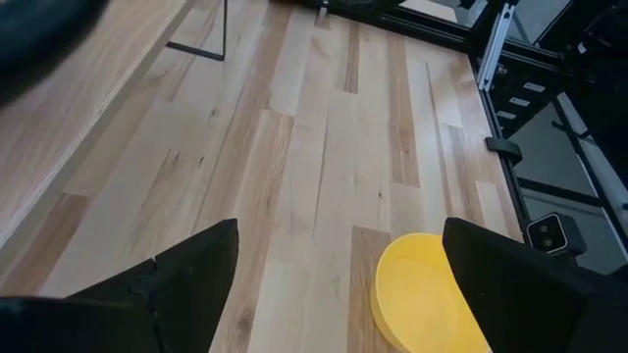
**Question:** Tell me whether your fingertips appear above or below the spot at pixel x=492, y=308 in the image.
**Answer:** The fingertips appear above the spot at pixel x=492, y=308 in the image.

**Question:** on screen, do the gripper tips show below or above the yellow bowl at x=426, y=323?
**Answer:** The gripper tips appear above the yellow bowl at x=426, y=323 in the 2D image.

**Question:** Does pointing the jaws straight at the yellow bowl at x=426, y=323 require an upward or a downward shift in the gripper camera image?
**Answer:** Shift down.

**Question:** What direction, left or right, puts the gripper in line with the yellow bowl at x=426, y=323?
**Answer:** Pretty sure it's right.

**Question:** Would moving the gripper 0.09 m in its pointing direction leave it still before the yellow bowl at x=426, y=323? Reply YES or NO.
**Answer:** YES

